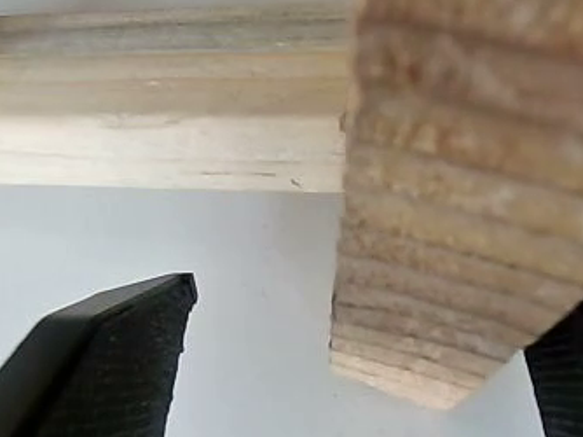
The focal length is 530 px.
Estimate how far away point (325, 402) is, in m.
0.114
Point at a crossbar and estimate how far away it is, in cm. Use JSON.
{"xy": [58, 114], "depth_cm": 10.4}
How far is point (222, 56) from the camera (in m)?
0.105
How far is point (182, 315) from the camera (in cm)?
8.8
